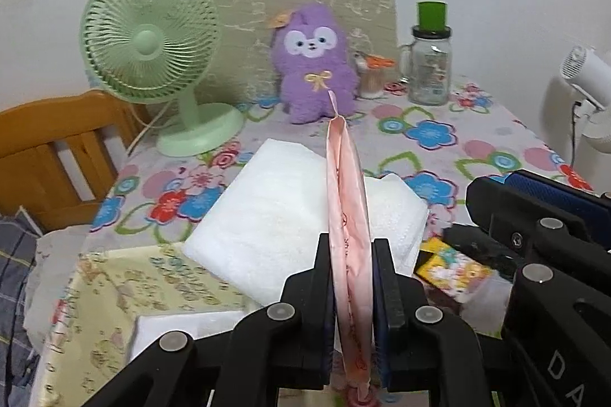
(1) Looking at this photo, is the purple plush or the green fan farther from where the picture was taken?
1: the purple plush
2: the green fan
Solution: 1
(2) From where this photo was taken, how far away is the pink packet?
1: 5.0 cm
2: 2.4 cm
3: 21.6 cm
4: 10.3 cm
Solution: 4
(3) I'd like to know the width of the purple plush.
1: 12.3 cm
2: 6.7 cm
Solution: 1
